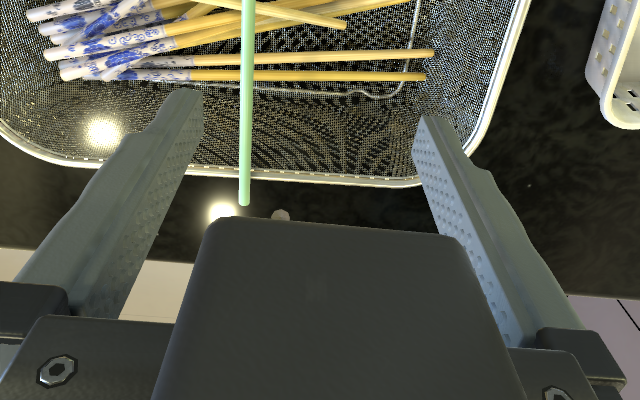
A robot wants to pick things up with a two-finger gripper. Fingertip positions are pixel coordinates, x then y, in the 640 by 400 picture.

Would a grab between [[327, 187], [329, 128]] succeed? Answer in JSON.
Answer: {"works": true}

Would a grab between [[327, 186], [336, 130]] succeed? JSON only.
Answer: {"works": true}

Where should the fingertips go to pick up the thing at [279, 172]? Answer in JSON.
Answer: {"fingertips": [[348, 142], [348, 172]]}

